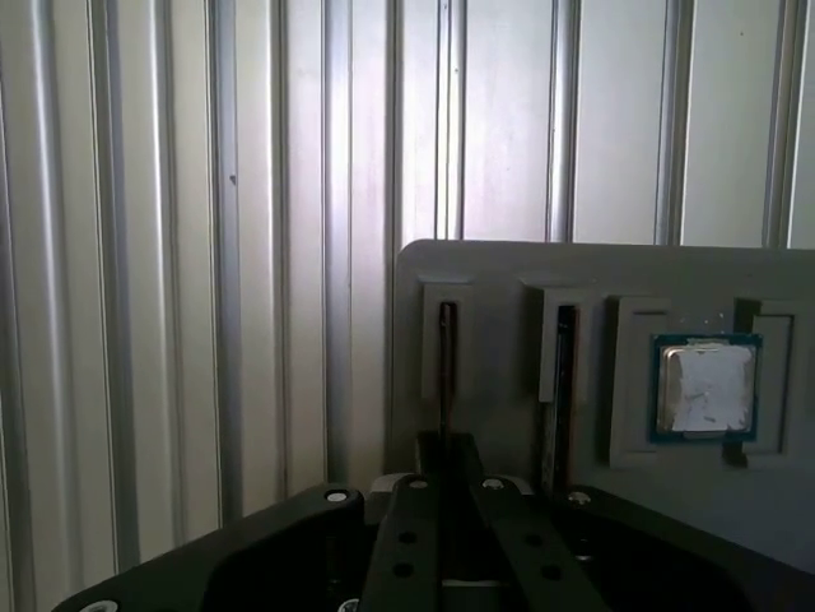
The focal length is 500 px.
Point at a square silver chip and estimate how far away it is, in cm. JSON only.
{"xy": [703, 388], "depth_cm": 16.4}
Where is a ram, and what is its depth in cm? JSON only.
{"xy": [446, 369], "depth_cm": 15.7}
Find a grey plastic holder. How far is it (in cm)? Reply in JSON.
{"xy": [511, 267], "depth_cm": 17.0}
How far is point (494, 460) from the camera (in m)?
0.175
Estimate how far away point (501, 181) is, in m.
0.176
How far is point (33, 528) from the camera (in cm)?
18.7
